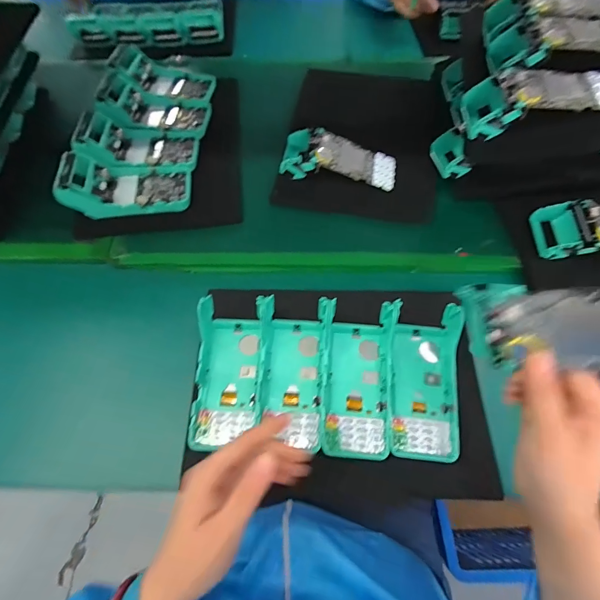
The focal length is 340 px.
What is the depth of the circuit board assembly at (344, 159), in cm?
54.1
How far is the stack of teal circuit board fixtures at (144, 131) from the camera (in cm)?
55.5
